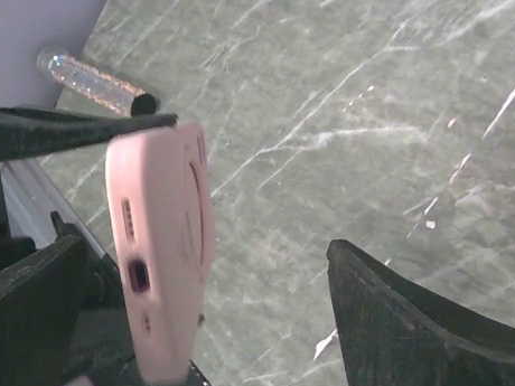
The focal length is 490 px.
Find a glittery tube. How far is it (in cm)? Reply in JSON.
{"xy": [93, 84], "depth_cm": 60.3}
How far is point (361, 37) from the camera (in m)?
0.435
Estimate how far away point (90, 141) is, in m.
0.171
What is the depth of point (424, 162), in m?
0.389
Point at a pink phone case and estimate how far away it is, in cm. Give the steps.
Pixel: (166, 244)
Opposite edges: (152, 130), (178, 382)
Size in pixels = sqrt((178 - 152)^2 + (382 - 130)^2) = 253 px
Physical size: about 7.3 cm
Depth = focal length * physical size / size in pixels = 490 * 7.3 / 253 = 14.1 cm
